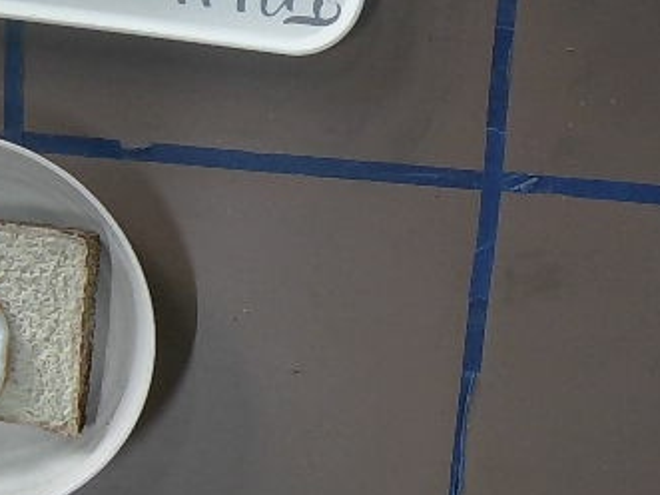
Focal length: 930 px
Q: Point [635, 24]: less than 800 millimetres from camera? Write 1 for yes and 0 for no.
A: 1
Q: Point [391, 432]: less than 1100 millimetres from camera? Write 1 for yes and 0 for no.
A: 1
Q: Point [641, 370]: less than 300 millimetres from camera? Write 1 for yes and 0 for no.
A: 0
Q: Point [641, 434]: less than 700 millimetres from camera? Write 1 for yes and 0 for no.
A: 1
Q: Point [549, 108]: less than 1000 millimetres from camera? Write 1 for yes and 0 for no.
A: 1
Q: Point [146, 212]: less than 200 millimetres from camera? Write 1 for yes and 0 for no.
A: 0
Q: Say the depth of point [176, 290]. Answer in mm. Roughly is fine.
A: 495
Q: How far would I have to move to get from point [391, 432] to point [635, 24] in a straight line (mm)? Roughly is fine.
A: 246
